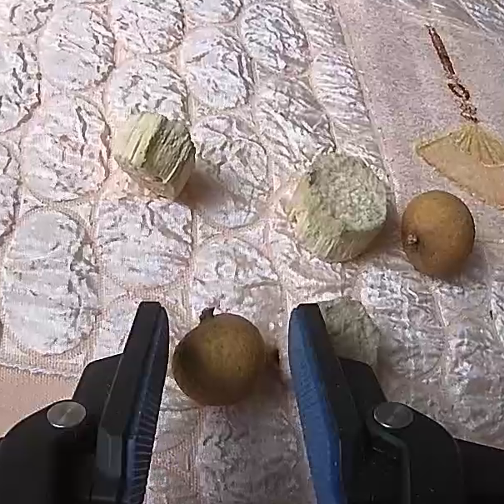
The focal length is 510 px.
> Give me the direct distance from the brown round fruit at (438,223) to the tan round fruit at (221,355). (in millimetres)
roughly 81 millimetres
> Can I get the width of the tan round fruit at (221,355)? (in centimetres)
I'd estimate 2.2 centimetres.
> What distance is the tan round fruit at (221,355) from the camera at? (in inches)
It's about 4.8 inches away.
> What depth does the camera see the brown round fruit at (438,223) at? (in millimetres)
Depth: 153 millimetres.
